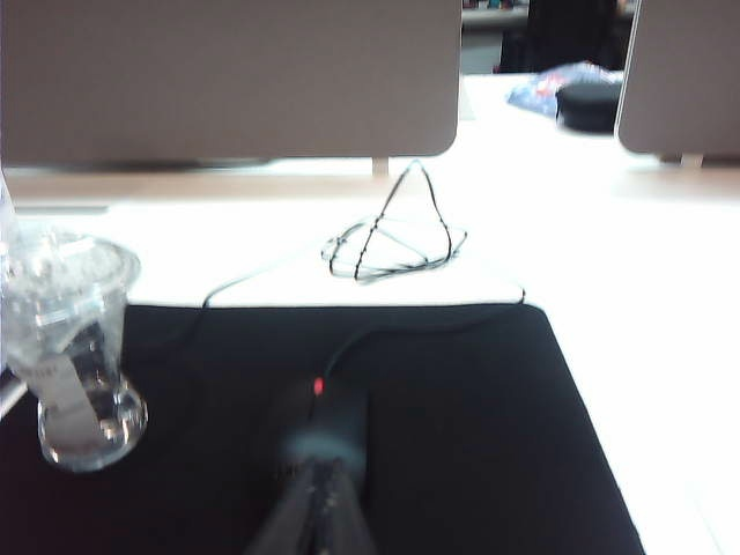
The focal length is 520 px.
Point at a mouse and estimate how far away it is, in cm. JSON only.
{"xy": [317, 416], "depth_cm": 27.8}
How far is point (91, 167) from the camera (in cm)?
78.3
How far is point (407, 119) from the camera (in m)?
0.672
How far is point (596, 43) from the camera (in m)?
3.132
